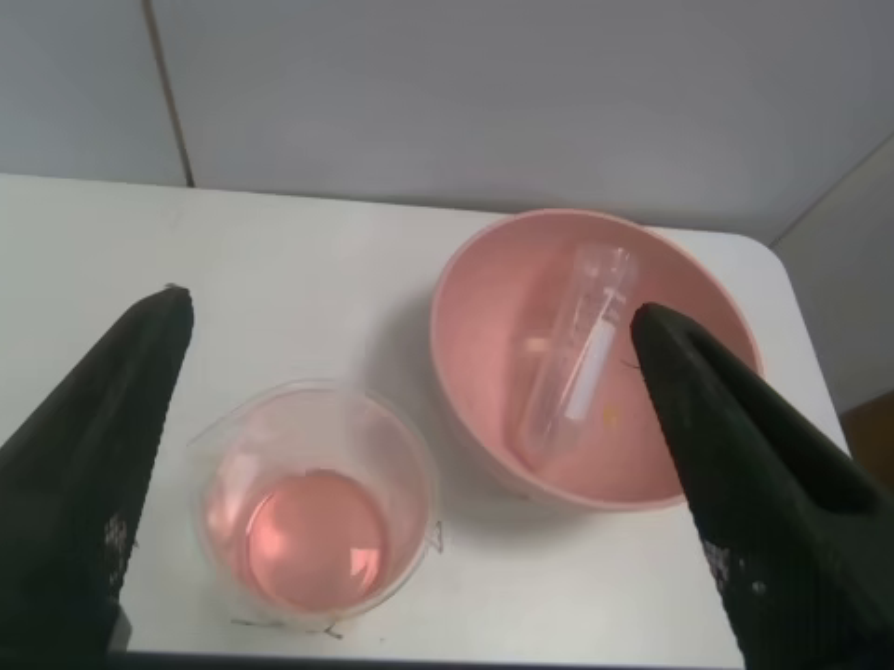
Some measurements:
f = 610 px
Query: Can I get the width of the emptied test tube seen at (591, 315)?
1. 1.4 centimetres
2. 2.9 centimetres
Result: 2
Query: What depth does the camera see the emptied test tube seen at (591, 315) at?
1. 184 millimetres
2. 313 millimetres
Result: 2
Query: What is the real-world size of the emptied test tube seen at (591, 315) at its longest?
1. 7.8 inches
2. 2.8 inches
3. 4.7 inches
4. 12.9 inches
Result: 3
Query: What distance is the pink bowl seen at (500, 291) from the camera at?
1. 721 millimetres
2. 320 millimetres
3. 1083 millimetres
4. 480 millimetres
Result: 2
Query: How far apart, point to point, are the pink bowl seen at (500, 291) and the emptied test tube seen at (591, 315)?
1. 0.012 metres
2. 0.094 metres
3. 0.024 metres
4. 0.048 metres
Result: 4
